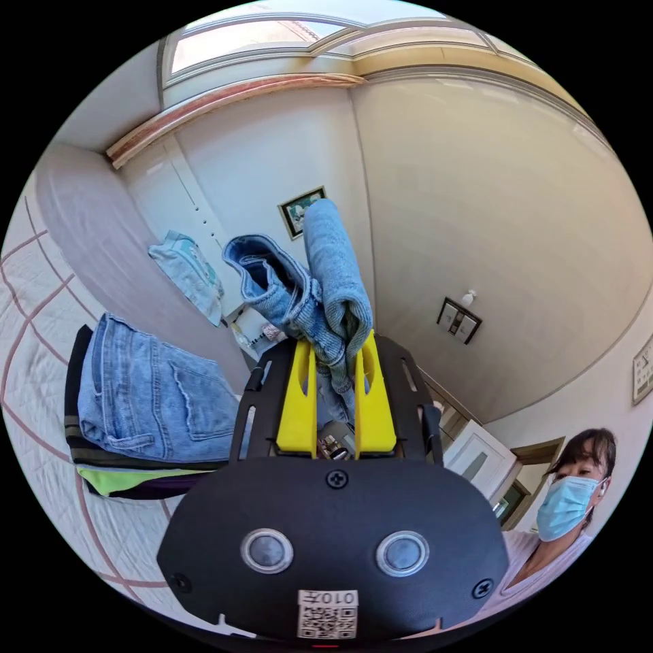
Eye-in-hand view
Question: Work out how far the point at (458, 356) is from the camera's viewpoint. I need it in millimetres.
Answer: 2851 mm

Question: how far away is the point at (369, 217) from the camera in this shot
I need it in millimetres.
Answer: 2744 mm

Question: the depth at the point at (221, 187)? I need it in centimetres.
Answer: 144.2 cm

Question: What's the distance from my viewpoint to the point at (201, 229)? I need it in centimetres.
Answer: 157.5 cm

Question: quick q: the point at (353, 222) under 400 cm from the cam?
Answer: yes

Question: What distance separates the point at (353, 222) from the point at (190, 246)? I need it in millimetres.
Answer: 2280 mm

